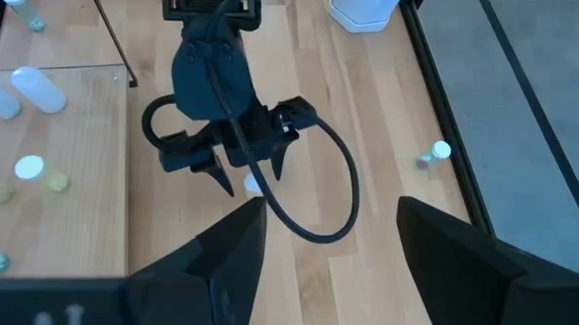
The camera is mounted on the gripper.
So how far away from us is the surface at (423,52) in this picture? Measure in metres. 0.602 metres
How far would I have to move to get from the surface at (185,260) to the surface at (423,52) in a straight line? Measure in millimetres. 649 millimetres
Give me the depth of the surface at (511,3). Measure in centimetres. 204.4 centimetres
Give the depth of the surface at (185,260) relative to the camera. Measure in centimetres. 6.4 centimetres
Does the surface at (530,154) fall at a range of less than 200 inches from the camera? yes
